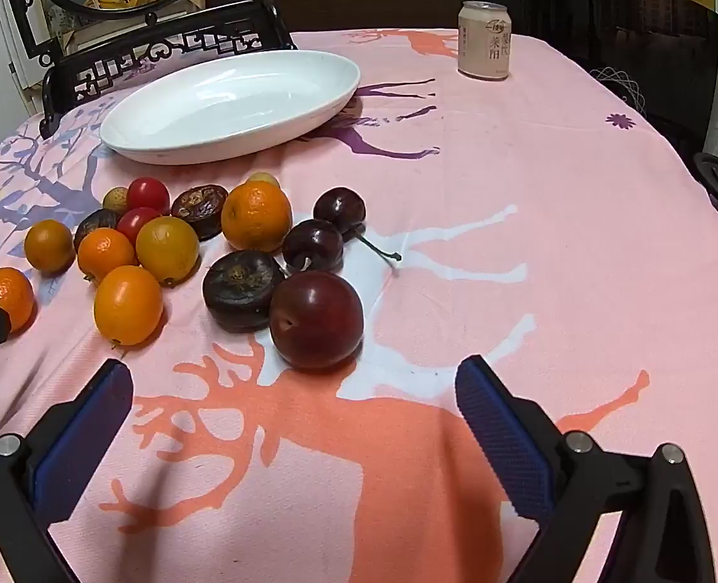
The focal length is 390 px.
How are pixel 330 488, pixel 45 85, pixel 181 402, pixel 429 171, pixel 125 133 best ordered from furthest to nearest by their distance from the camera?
pixel 45 85 > pixel 125 133 > pixel 429 171 > pixel 181 402 > pixel 330 488

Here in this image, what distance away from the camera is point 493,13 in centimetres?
33.8

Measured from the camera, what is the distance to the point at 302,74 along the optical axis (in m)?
0.380

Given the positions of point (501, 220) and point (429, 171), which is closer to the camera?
point (501, 220)

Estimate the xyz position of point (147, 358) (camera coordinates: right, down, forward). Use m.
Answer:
(-0.100, 0.035, 0.167)

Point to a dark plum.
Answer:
[315,319]

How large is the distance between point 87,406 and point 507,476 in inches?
4.10

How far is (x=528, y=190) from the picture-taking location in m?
0.245

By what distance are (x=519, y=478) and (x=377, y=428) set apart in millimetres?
76

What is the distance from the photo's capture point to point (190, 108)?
361 millimetres

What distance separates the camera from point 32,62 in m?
0.870

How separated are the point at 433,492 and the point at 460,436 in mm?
25

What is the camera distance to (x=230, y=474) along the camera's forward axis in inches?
5.22

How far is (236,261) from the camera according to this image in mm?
183

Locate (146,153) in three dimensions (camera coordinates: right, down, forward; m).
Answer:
(-0.153, -0.099, 0.240)

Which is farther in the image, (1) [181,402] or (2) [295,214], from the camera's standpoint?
(2) [295,214]

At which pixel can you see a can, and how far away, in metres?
[483,39], 0.358 metres

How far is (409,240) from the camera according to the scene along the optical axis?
0.219 m

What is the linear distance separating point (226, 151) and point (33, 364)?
191mm
